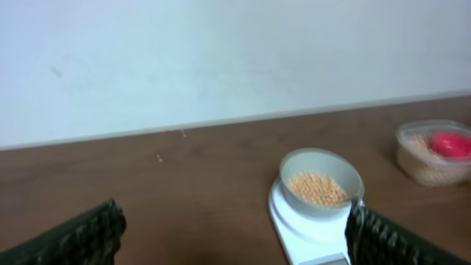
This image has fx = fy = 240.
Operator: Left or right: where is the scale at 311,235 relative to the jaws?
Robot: Right.
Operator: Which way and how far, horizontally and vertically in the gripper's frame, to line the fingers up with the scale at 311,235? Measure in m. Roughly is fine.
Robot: 0.10m right, 0.20m down.
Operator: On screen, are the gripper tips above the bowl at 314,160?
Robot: No.
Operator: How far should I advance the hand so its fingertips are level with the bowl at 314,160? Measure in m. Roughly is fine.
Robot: ~0.27m.
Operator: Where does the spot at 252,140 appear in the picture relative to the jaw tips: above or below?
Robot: Above.
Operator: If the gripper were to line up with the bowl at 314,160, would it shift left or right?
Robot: Right.
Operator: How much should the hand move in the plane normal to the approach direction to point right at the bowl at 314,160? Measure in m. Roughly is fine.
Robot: 0.13m right, 0.15m down.
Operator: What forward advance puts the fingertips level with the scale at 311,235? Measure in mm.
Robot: ~164mm.
